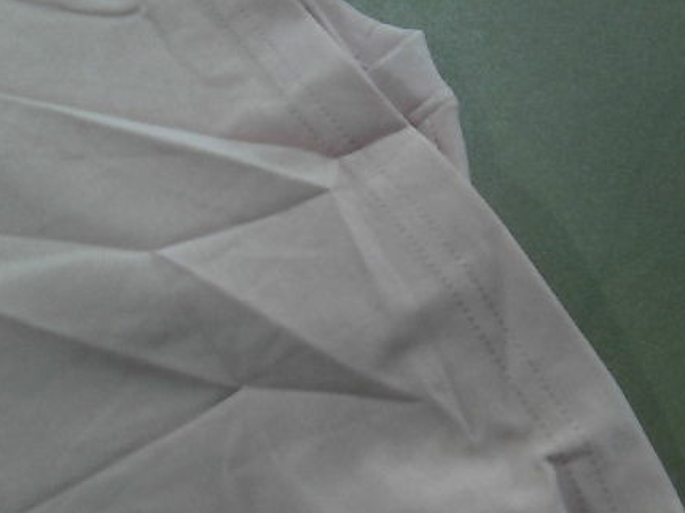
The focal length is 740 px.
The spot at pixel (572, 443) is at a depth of 6.1 in.
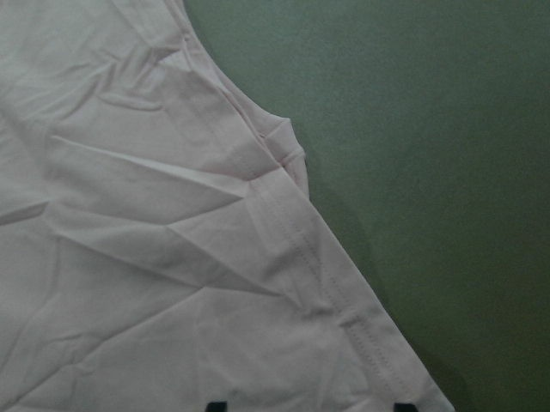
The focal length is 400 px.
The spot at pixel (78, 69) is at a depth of 10.3 in.
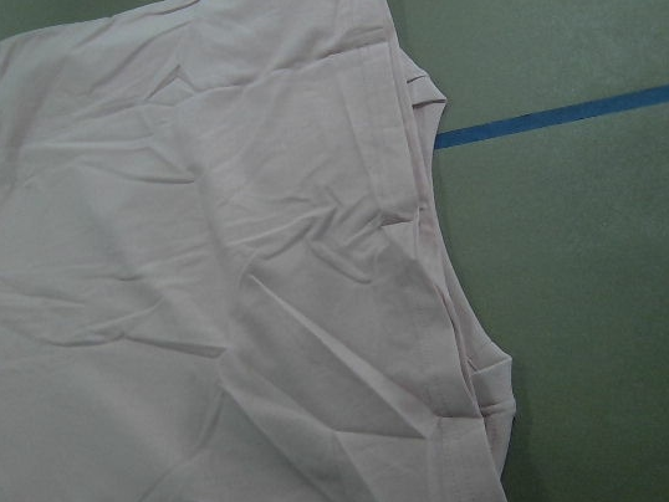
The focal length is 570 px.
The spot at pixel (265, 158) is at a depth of 14.1 in.
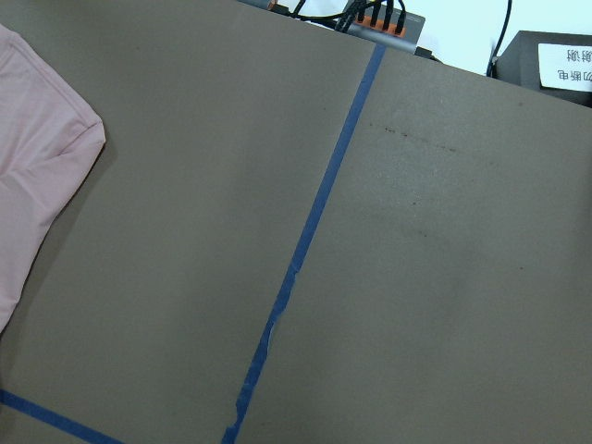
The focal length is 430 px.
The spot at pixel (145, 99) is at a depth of 15.6 in.
